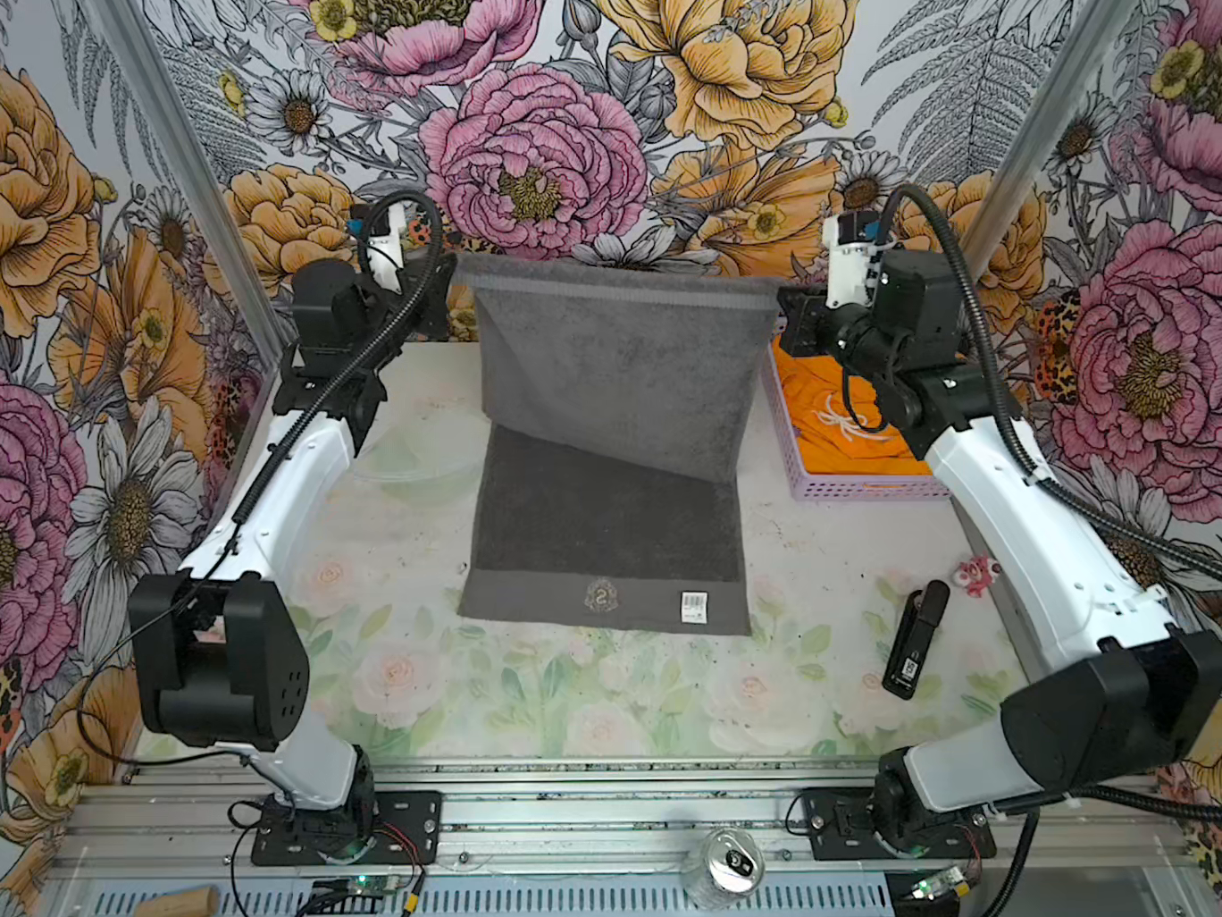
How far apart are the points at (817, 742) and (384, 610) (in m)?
0.576
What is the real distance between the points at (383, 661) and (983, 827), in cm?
72.3
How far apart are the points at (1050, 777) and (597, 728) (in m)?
0.494
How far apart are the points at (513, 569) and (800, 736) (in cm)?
41.9
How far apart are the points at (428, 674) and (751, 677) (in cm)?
41.3
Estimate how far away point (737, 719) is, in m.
0.834
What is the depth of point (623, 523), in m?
1.010
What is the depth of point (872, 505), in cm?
102.3
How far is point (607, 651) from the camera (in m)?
0.883
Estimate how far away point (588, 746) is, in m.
0.812
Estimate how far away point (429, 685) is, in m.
0.857
